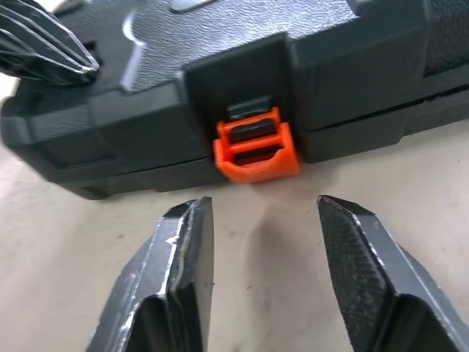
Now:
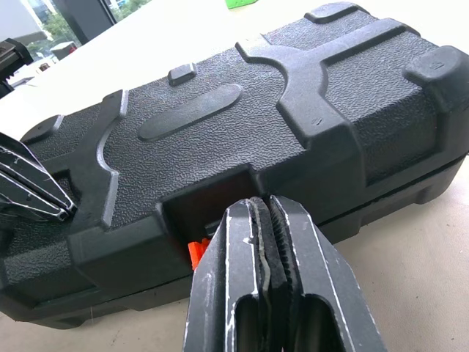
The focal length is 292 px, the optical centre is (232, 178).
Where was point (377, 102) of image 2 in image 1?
out of view
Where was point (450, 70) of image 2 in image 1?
out of view
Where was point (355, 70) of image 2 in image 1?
out of view
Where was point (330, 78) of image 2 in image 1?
out of view
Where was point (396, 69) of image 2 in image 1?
out of view
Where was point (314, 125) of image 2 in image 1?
out of view
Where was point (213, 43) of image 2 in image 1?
out of view
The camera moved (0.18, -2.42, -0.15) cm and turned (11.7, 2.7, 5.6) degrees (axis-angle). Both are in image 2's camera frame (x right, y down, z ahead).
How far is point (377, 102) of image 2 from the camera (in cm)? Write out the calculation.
In image 1: out of view, so can't triangulate
Depth ≈ 10.6 cm
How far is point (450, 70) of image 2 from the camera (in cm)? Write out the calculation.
In image 1: out of view, so can't triangulate
Depth ≈ 10.2 cm
